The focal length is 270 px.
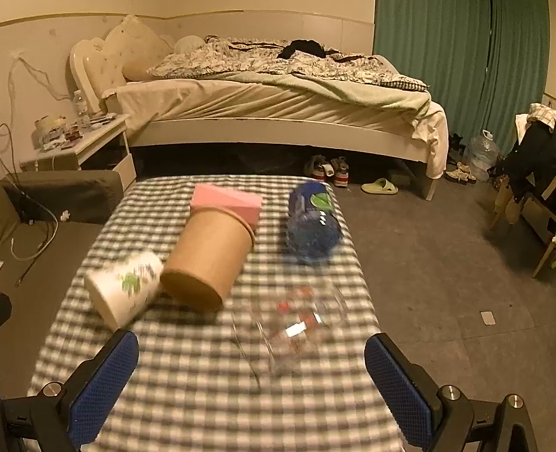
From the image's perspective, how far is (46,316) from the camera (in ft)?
1.44

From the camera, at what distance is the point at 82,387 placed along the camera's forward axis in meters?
0.06

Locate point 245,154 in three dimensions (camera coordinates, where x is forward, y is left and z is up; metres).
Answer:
(1.718, 0.205, 0.464)

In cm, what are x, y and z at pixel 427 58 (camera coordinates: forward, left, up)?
(225.9, -168.6, 188.3)

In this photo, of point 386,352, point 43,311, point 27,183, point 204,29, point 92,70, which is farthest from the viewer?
point 204,29

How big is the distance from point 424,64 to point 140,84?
281.1 cm

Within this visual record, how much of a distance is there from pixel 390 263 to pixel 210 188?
0.96 meters

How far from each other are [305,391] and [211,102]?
1.35 m

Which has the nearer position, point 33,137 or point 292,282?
point 292,282

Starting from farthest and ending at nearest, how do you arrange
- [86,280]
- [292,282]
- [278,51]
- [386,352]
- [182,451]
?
[278,51] > [292,282] > [86,280] > [182,451] > [386,352]

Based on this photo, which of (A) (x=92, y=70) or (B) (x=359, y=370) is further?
(A) (x=92, y=70)

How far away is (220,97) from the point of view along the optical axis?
1.25 meters

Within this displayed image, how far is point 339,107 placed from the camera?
1271 mm

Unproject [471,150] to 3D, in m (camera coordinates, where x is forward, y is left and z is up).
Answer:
(2.104, -1.909, 0.785)

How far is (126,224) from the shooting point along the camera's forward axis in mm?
386

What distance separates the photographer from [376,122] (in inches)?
51.23

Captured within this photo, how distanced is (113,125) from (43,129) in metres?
0.35

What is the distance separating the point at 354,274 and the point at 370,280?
0.74 meters

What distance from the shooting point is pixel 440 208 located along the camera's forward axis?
1.52 metres

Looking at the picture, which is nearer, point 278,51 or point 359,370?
point 359,370

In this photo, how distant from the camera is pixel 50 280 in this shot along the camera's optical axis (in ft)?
1.70

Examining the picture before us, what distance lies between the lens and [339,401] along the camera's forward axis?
211mm

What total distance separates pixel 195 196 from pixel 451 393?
35.1 cm
